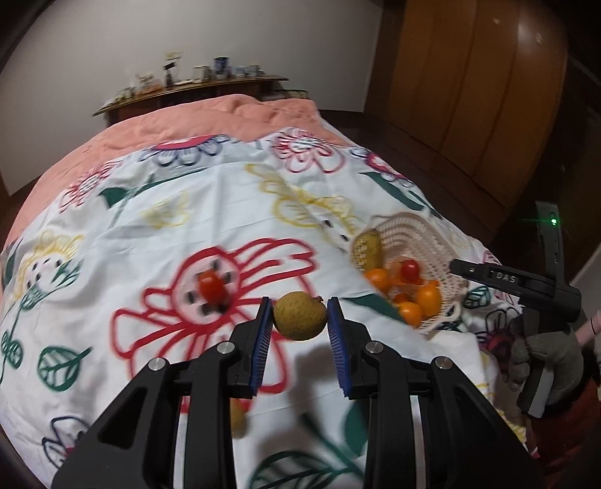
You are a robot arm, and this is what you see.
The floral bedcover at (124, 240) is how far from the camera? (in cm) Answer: 20.9 cm
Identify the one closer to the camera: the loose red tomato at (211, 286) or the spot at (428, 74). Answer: the loose red tomato at (211, 286)
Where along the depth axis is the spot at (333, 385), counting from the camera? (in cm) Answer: 13.6 cm
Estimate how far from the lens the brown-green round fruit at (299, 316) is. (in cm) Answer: 10.7 cm
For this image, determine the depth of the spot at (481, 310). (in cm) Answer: 26.9 cm
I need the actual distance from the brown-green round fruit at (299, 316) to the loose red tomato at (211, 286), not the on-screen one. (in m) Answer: 0.106 m
